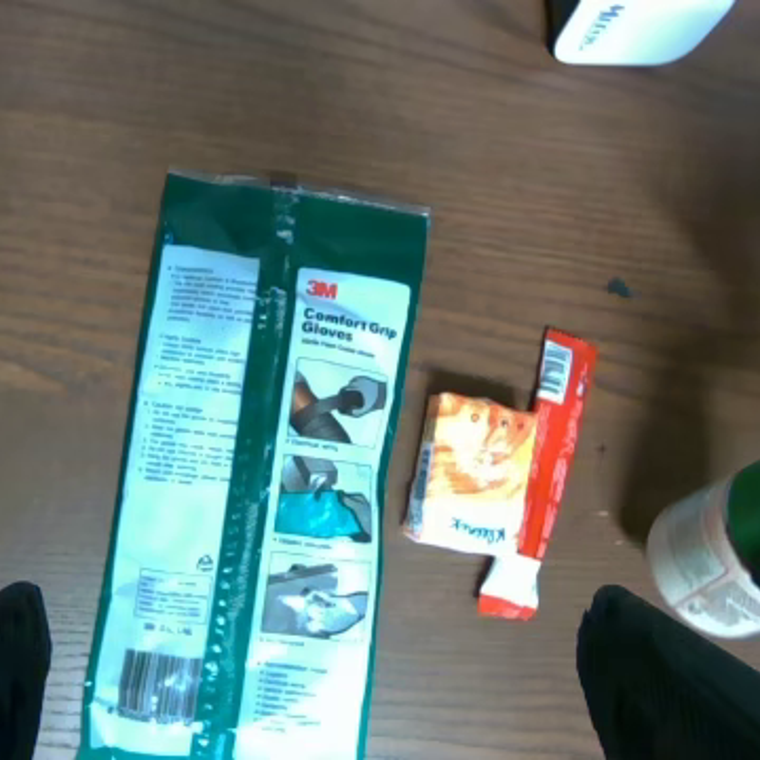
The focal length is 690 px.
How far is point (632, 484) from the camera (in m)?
0.38
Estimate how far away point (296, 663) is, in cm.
32.6
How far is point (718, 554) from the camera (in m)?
0.29
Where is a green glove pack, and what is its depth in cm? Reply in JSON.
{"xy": [264, 465], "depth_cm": 33.3}
